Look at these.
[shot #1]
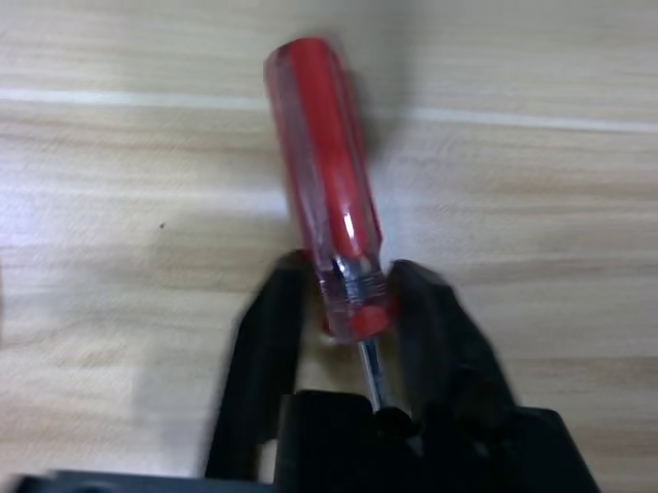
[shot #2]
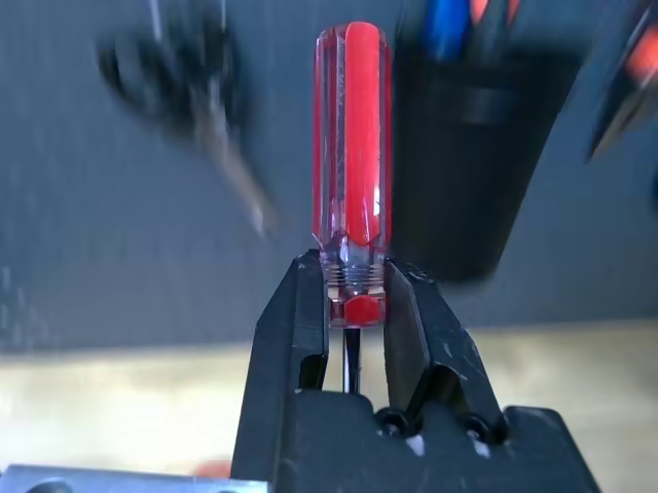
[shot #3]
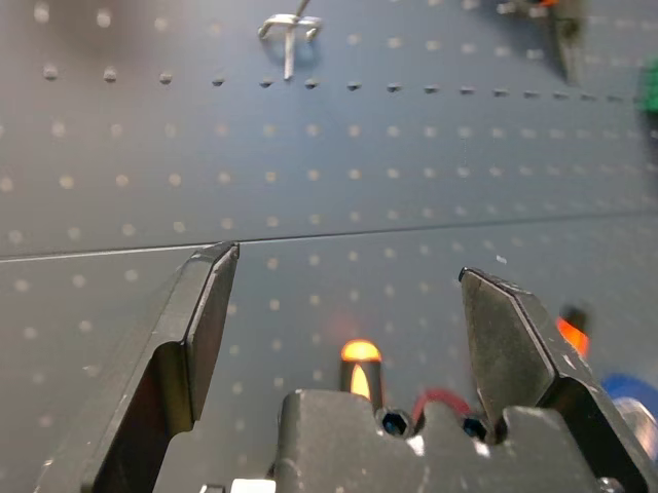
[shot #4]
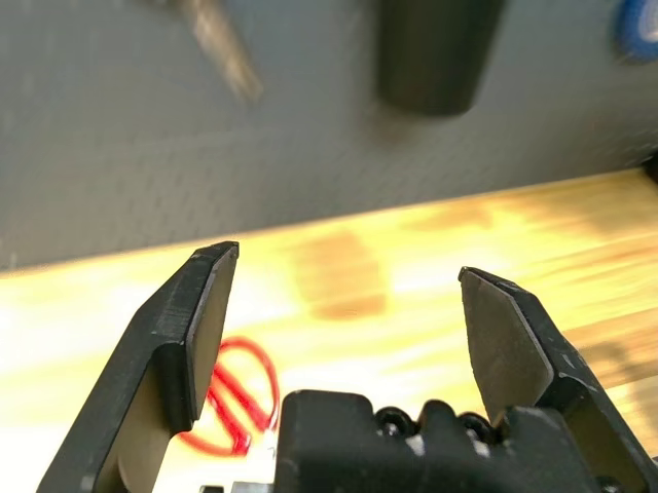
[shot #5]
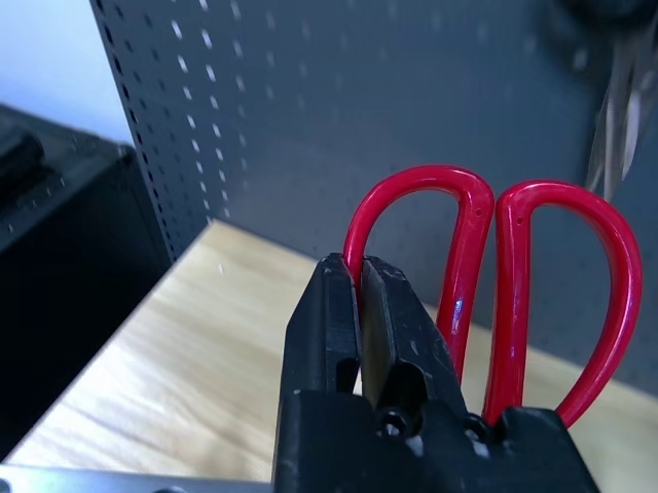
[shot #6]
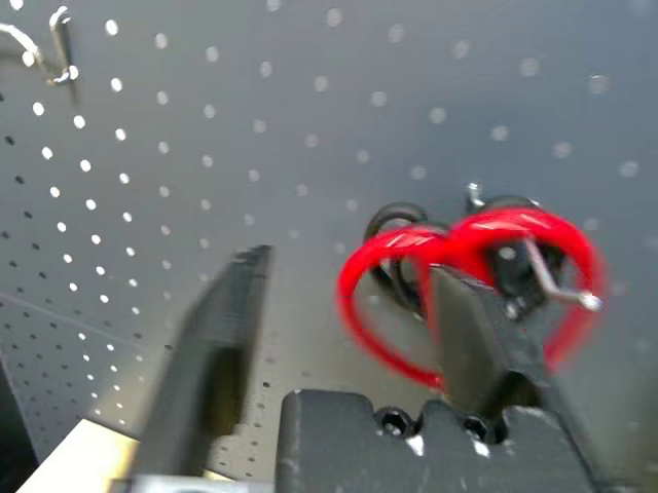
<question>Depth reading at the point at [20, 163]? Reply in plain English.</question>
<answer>Estimated at 9.6 in.</answer>
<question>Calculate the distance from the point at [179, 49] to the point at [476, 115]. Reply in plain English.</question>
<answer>Roughly 5.1 in in a straight line.</answer>
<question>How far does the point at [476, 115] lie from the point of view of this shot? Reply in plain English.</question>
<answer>The camera is 6.1 in from the point at [476, 115].</answer>
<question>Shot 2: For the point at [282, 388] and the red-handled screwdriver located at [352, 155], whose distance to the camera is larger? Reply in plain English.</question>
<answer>The red-handled screwdriver located at [352, 155] sits farther back.</answer>
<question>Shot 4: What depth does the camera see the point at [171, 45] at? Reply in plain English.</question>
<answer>Roughly 10.4 in.</answer>
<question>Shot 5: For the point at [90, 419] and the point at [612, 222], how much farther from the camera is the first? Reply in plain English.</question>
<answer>The point at [90, 419] is 7.6 in farther back.</answer>
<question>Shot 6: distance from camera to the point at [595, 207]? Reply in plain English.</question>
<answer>Roughly 6.3 in.</answer>
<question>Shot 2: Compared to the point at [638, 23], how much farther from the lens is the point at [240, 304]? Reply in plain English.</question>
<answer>5.4 in more distance.</answer>
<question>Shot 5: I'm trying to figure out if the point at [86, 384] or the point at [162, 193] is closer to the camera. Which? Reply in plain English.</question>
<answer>The nearer one is the point at [86, 384].</answer>
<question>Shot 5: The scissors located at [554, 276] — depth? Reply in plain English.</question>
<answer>11.7 in or so.</answer>
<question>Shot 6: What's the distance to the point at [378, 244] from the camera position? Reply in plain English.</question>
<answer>Approximately 6.0 in.</answer>
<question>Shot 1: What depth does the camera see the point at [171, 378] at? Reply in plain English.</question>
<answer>Estimated at 5.1 in.</answer>
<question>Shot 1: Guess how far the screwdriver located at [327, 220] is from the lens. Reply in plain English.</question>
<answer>About 4.4 in from the camera.</answer>
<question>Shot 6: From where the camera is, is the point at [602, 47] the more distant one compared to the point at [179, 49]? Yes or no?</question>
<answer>no</answer>
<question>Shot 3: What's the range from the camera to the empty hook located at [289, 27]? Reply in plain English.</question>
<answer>I'd say 8.4 in.</answer>
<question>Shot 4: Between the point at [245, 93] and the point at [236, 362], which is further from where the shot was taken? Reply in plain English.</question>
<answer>The point at [236, 362] is deeper.</answer>
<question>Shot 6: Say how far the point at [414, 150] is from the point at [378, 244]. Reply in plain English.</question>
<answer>1.8 in or so.</answer>
